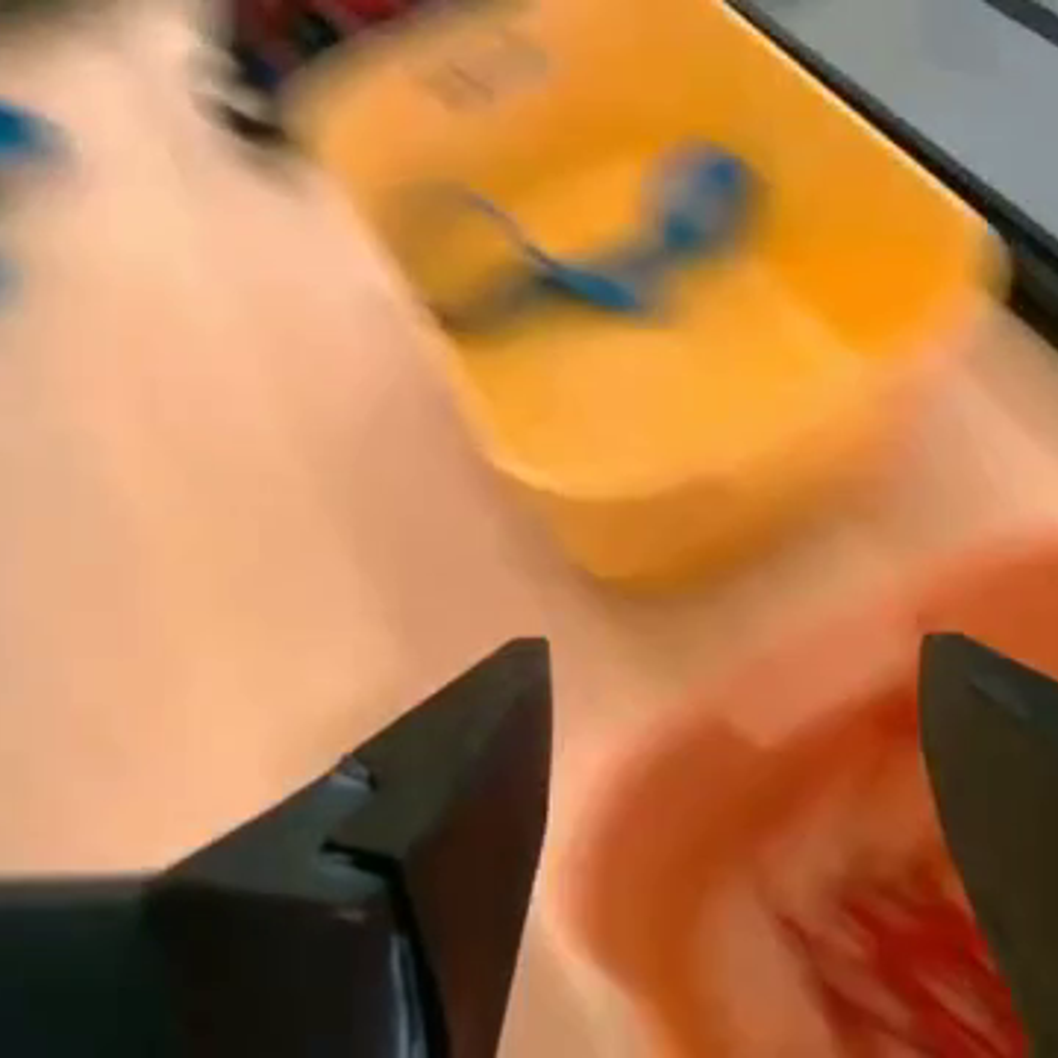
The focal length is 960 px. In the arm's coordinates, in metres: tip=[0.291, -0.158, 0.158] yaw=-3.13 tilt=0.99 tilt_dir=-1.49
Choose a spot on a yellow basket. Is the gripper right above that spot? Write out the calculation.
Yellow basket: pixel (677, 427)
Spot straight below the gripper: (740, 968)
Gap right in the image ≈ -0.011 m
Gap up in the image ≈ 0.169 m
Image right, in the arm's axes = (cos(yaw), sin(yaw)) = (cos(-3.13), sin(-3.13)) = (-1.000, -0.012)
Image up, in the arm's axes = (-sin(yaw), cos(yaw)) = (0.012, -1.000)
Move = gap right × image right + gap up × image up = -0.011 × (-1.000, -0.012) + 0.169 × (0.012, -1.000) = (0.013, -0.169) m
New position = tip + move = (0.291, -0.158) + (0.013, -0.169) = (0.304, -0.327) m
Length of the move = √(0.013² + (-0.169)²) = 0.169 m
Lined up (within 0.02 m)? 0.169 ≥ 0.02, so no
